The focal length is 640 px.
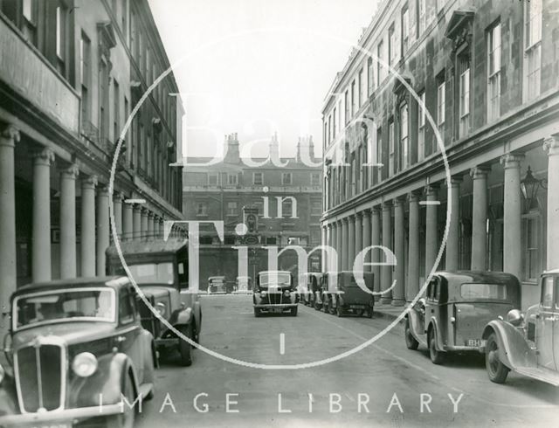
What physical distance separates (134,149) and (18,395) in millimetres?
17246

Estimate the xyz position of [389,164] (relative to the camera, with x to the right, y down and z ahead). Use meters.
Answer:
(4.97, -2.22, 28.67)

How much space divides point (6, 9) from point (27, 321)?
6183mm

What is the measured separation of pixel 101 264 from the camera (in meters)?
15.5

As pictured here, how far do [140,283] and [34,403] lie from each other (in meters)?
6.35

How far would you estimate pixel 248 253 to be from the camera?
5472 centimetres

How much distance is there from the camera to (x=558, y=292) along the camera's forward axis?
866 cm

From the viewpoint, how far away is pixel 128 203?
19.6 metres

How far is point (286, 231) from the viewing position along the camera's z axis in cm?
5734

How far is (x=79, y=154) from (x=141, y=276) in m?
3.15

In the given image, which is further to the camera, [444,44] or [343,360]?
[444,44]

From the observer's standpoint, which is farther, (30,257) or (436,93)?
(436,93)

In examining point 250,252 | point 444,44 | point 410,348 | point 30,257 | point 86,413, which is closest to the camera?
point 86,413

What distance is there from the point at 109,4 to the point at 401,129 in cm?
1386

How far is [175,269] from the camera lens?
1259 centimetres

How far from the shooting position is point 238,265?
181 ft

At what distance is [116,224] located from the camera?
1752 centimetres

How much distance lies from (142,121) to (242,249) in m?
30.3

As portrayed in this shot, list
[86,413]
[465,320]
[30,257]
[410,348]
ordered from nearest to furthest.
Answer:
[86,413], [465,320], [410,348], [30,257]

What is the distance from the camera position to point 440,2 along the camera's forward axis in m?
21.7

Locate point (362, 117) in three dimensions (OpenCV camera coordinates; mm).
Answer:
(4388, -5077, 33500)

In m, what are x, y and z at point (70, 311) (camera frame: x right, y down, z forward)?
(-2.29, 1.07, 6.97)
